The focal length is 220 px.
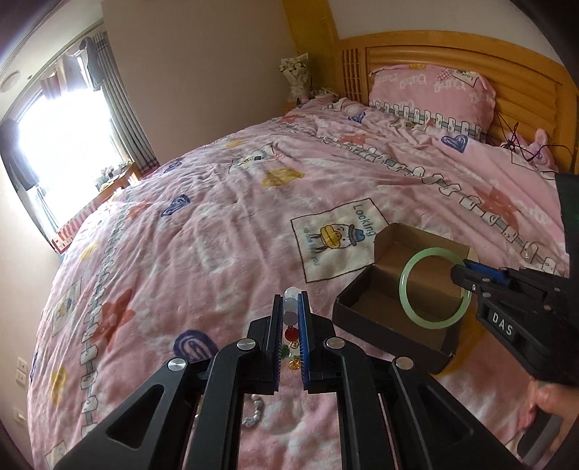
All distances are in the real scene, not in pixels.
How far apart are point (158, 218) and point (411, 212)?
724 mm

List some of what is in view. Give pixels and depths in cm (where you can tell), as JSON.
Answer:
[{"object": "white bead bracelet", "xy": [290, 307]}, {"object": "box", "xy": [384, 326], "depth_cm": 20.1}]

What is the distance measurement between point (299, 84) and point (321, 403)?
1.918 metres

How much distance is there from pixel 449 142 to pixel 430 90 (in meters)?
0.344

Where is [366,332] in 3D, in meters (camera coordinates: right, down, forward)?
(0.086, 0.092, 0.221)

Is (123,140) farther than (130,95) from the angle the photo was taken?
Yes

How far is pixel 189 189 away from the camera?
0.731 m

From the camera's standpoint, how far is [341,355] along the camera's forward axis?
7.1 cm

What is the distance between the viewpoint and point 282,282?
1.148 feet

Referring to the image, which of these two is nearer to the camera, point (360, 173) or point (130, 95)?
point (360, 173)

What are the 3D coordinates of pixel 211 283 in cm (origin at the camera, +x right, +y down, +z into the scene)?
(-14.0, 6.3, 38.6)

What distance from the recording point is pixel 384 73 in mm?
803

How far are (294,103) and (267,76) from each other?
0.380 metres

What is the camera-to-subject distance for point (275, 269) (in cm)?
37.3

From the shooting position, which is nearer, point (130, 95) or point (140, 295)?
point (140, 295)

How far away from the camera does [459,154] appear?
1.614ft

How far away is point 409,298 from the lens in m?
0.266

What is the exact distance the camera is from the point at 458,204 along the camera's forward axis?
38.3cm
